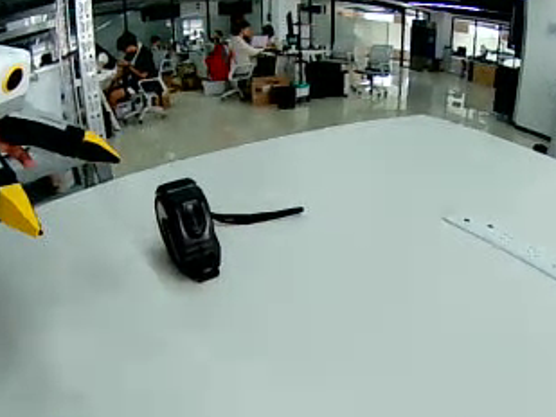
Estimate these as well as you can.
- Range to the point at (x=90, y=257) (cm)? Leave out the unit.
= 41.5
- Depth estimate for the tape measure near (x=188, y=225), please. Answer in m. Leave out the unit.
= 0.357
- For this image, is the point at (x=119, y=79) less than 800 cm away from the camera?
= Yes
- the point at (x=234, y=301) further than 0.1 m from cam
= Yes
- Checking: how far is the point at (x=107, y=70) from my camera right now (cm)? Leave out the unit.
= 391.2
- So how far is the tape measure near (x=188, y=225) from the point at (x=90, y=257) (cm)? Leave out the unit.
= 15.5
